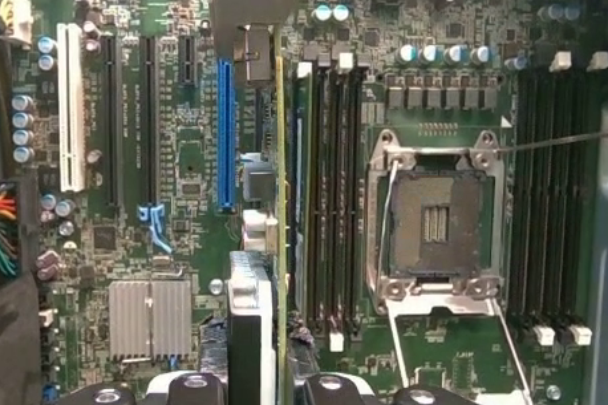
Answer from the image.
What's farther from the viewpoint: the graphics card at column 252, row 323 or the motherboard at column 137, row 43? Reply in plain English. Of the graphics card at column 252, row 323 and the motherboard at column 137, row 43, the one with the larger depth is the motherboard.
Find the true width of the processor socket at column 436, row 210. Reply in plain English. The processor socket at column 436, row 210 is roughly 0.078 metres across.
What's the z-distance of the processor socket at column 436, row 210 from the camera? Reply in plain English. The z-distance from the camera to the processor socket at column 436, row 210 is 0.288 metres.
